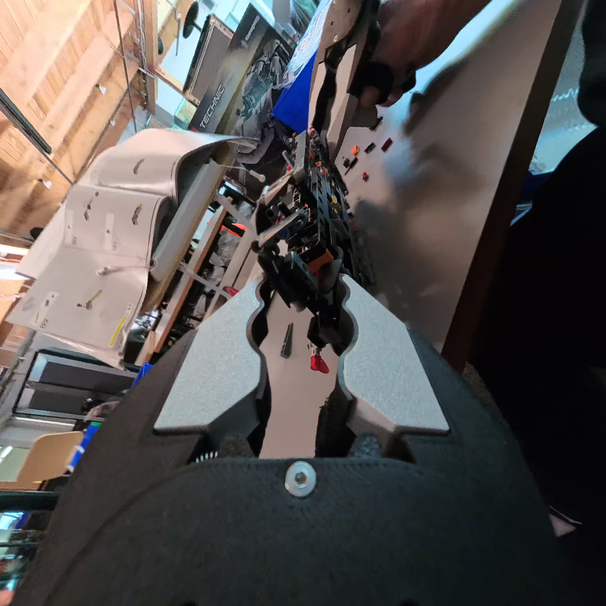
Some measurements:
Input: Taking pixel 458,498 as the reference, how far behind it is pixel 589,460 in depth in cm? Digits only.
Output: 9.7
Input: Taking pixel 291,177 as the reference, how far behind it is pixel 75,18 in depth in cm? Digits only.
Output: 329.2
Input: Taking pixel 218,371 as the reference, how far behind it is pixel 490,83 in depth in cm? Digits only.
Output: 15.3
